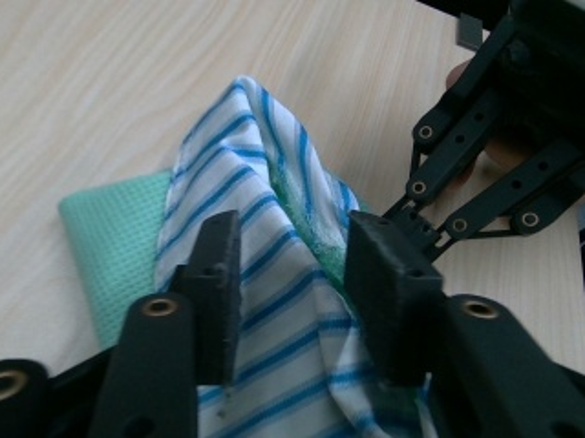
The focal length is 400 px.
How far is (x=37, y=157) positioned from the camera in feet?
0.597

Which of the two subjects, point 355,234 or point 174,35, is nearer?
point 355,234

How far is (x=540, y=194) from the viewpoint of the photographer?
144 millimetres

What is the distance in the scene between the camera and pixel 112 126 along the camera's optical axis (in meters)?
0.203

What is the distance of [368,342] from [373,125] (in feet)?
0.635

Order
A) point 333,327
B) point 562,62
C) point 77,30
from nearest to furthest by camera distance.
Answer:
point 333,327
point 562,62
point 77,30

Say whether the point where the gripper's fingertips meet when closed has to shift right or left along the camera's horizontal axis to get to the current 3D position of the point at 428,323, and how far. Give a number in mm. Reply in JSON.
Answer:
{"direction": "right", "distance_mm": 25}

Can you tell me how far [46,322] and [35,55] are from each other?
0.510ft

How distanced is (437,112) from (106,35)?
0.200 m

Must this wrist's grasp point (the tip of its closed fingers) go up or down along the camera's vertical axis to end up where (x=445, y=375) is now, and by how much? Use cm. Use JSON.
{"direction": "down", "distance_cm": 1.9}

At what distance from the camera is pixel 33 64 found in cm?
20.9

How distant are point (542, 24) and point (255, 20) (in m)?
0.211

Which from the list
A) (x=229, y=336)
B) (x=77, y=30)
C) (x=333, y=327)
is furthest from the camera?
(x=77, y=30)

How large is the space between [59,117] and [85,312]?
10.7 centimetres

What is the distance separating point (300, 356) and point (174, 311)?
48mm

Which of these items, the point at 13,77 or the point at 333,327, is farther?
the point at 13,77

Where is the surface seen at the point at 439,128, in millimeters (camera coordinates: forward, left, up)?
(159, -57, 35)

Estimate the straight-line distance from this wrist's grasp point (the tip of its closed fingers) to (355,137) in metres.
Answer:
0.150

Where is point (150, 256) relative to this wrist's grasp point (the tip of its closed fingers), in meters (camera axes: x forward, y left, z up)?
(0.049, 0.060, -0.008)

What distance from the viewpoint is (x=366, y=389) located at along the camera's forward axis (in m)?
0.091

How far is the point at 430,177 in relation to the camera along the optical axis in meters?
0.156

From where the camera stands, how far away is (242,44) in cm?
26.3

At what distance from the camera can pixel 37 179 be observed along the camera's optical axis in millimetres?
177

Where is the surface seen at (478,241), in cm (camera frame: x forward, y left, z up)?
(23.0, -10.3, -1.3)

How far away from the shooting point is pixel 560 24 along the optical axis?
10.8 centimetres

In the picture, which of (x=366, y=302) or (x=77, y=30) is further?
(x=77, y=30)

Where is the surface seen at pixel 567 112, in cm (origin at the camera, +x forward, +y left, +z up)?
(13.9, -9.1, 3.5)
